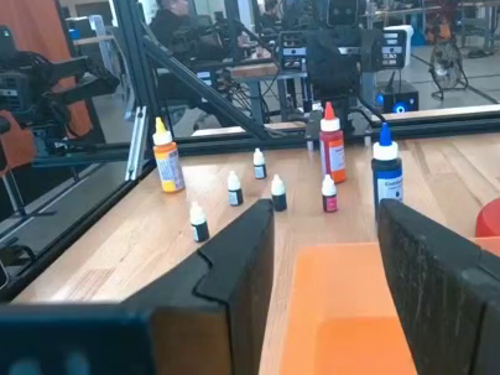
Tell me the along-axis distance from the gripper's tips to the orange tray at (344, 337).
0.153 metres
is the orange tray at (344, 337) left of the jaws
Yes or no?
no
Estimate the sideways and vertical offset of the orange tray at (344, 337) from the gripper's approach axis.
right: 0.027 metres, then down: 0.195 metres
